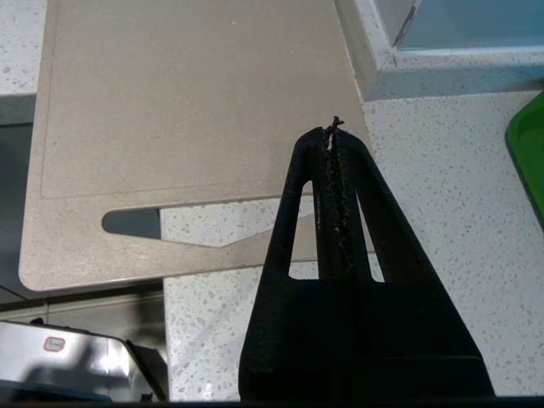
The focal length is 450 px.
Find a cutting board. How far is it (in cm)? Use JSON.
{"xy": [197, 70], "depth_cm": 35.4}
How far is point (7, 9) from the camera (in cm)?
35.4
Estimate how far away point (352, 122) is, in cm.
35.6
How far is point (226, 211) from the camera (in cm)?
30.9
